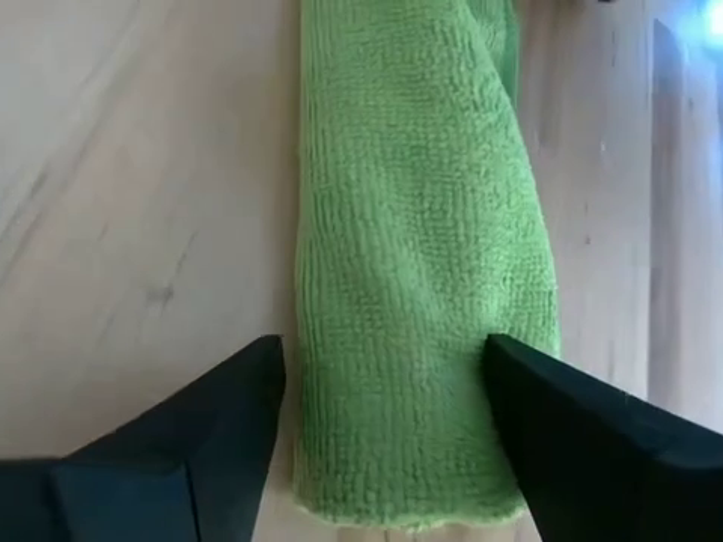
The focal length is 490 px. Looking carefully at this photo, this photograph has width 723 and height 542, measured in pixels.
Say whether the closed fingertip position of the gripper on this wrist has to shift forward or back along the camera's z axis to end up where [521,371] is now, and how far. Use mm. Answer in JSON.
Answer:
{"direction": "back", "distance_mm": 21}

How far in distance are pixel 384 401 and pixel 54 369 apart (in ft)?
0.20

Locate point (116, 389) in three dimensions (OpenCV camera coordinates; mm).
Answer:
(-45, 22, 87)

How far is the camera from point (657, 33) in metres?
0.21

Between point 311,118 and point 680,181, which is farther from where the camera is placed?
point 680,181

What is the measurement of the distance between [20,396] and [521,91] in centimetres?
15.8

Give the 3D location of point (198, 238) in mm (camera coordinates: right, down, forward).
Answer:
(-35, -7, 101)

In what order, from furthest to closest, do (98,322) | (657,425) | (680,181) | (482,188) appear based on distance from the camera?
(680,181)
(482,188)
(98,322)
(657,425)

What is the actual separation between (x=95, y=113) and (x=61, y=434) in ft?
0.21

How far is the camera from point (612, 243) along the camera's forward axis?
0.16m

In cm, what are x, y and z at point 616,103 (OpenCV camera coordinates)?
(9.2, -6.1, 18.1)

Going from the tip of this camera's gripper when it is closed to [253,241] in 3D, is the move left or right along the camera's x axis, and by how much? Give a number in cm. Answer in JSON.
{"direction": "left", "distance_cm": 2.8}

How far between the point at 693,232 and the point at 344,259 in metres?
0.14

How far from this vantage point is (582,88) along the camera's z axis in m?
0.17

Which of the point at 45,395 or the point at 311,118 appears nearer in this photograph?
the point at 45,395

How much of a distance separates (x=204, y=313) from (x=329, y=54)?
0.234 feet

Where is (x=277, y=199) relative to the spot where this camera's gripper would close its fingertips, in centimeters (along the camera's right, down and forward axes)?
(-2.4, -3.6, 0.3)

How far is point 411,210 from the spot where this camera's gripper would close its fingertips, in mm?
33

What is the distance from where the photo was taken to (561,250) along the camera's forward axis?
0.15 metres

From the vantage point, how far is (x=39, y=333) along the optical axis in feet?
0.28

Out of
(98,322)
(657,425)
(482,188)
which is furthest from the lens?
(482,188)

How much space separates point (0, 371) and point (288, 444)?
0.179 ft

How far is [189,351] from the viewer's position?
95 millimetres

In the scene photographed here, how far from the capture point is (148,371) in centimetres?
9.0

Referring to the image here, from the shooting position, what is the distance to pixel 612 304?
0.495ft

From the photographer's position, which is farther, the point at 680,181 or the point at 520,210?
the point at 680,181

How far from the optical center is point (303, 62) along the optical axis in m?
0.12
